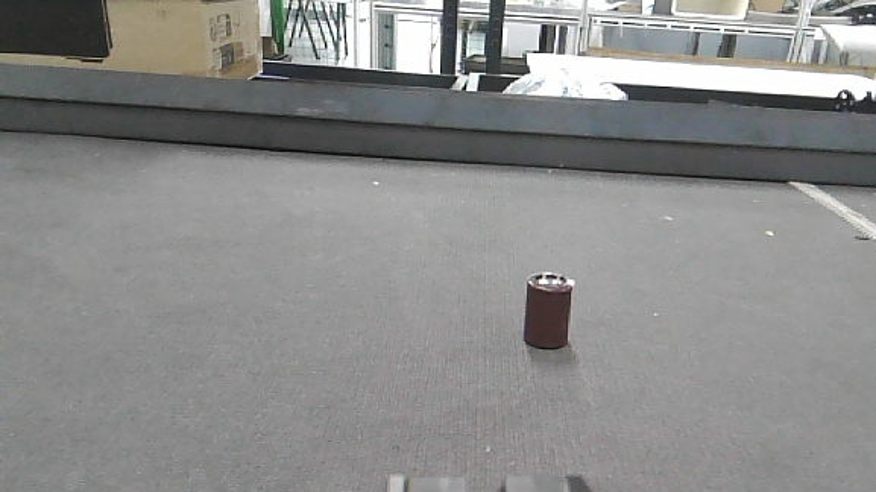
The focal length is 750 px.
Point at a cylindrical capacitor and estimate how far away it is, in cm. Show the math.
Location: (548, 310)
Edge pixels: (544, 348), (551, 272)
Span in pixels = √((551 − 544)² + (348 − 272)²) = 76 px
Physical span ≈ 4.8 cm
Depth = focal length × physical span / span in pixels = 750 × 4.8 / 76 = 47.4 cm
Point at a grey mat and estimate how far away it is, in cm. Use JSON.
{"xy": [226, 368], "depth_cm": 43.0}
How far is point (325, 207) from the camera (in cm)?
70.4
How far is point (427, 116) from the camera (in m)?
0.87
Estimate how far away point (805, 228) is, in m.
0.73
